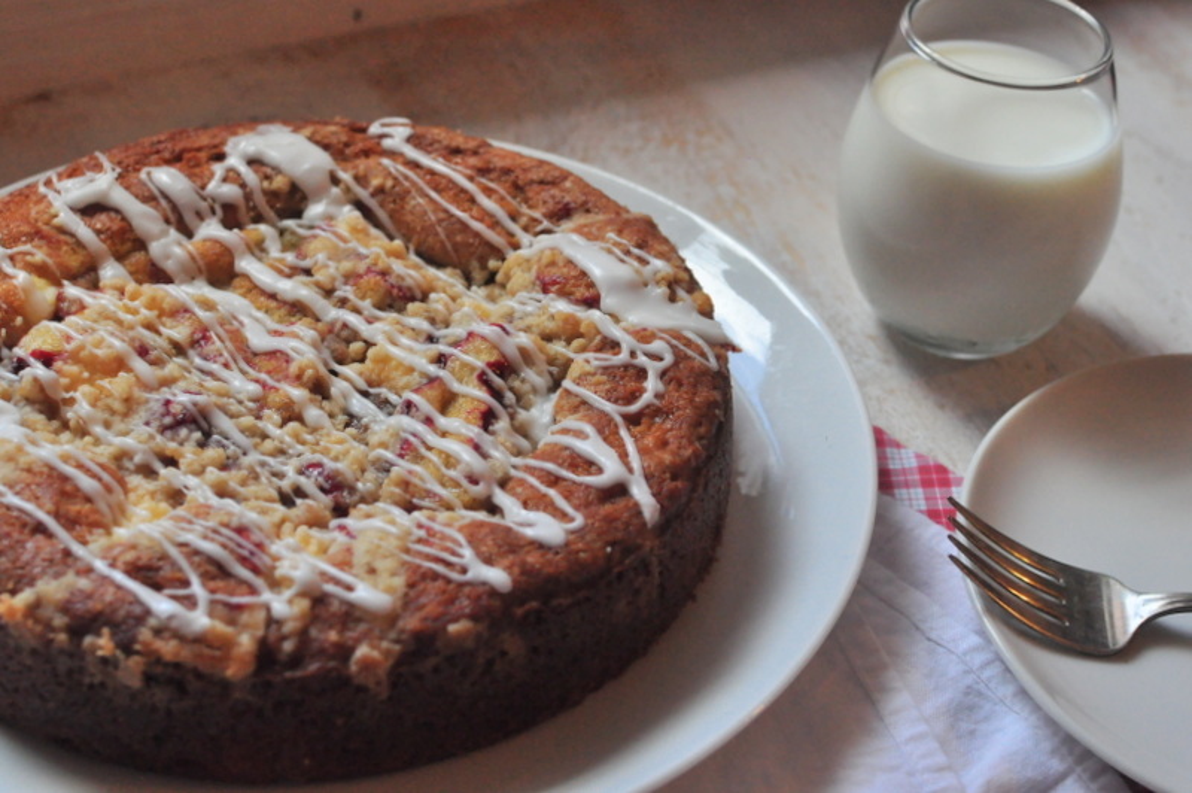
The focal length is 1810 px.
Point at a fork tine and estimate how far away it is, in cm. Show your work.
Position in the image: (1009, 543)
Opposite edges: (948, 501), (1060, 574)
Size in pixels = √((1060 − 948)² + (574 − 501)²) = 134 px
Real size ≈ 3.9 cm
Depth = focal length × real size / size in pixels = 1810 × 3.9 / 134 = 52.7 cm
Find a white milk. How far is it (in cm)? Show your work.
Position in the image: (976, 197)
Opposite edges: (961, 340), (994, 45)
Size in pixels = √((994 − 961)² + (340 − 45)²) = 297 px
Real size ≈ 9.8 cm
Depth = focal length × real size / size in pixels = 1810 × 9.8 / 297 = 59.7 cm
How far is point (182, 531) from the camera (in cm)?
46.9
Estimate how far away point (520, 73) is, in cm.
77.2
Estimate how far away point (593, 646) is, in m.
0.49
